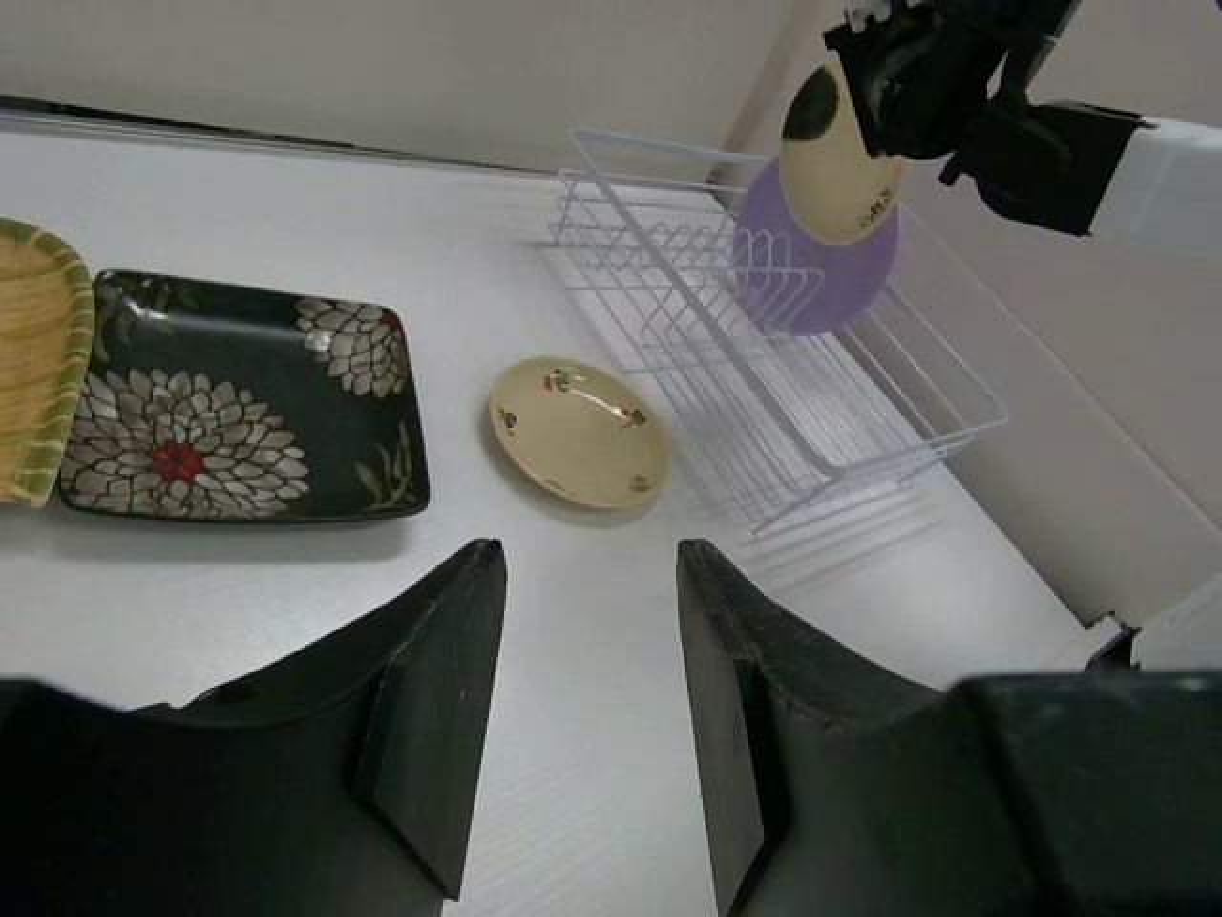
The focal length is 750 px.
Q: the depth at the black flowered plate at column 235, row 405? Use a full sentence.
A: The black flowered plate at column 235, row 405 is at a depth of 46.1 cm.
Q: Find the true width of the cream plate at column 569, row 425. Use a full sentence.
A: The real width of the cream plate at column 569, row 425 is roughly 14.9 cm.
Q: Please compare the cream plate at column 569, row 425 and the dish rack at column 898, row 381 and say which is nearer to the camera. Use a full sentence.
A: Out of the cream plate at column 569, row 425 and the dish rack at column 898, row 381, closest to the camera is the cream plate.
Q: Please give distance of the cream plate at column 569, row 425 from the black flowered plate at column 235, row 405. Use a full sentence.
A: The 3D distance between the cream plate at column 569, row 425 and the black flowered plate at column 235, row 405 comes to 24.0 cm.
